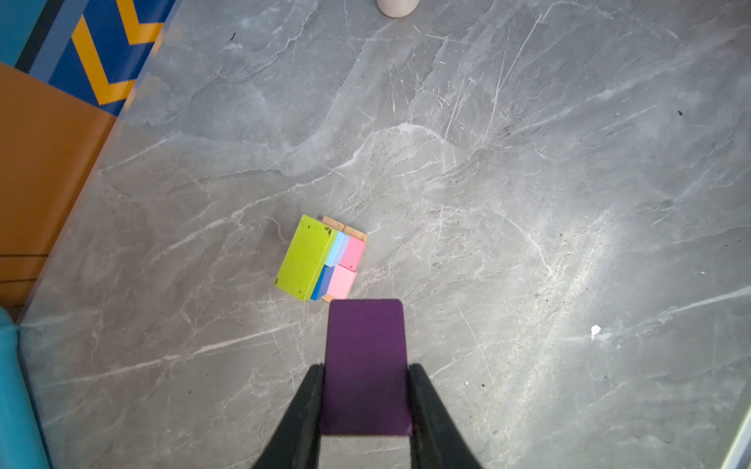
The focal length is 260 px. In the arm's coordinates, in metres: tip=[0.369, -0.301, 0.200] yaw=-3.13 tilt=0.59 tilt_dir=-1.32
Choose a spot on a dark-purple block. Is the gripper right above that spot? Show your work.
Dark-purple block: pixel (366, 337)
Where the gripper would land: (364, 382)
Error right in the picture ≈ 0.001 m
Error up in the picture ≈ 0.014 m
Picture right, in the arm's axes = (cos(yaw), sin(yaw)) = (cos(-3.13), sin(-3.13)) = (-1.000, -0.012)
Picture up, in the arm's axes = (-sin(yaw), cos(yaw)) = (0.012, -1.000)
Move = error right × picture right + error up × picture up = 0.001 × (-1.000, -0.012) + 0.014 × (0.012, -1.000) = (-0.001, -0.014) m
New position = tip + move = (0.369, -0.301) + (-0.001, -0.014) = (0.368, -0.315) m
Distance to move = √((-0.001)² + (-0.014)²) = 0.014 m
Lined up (within 0.02 m)? 0.014 < 0.02, so yes
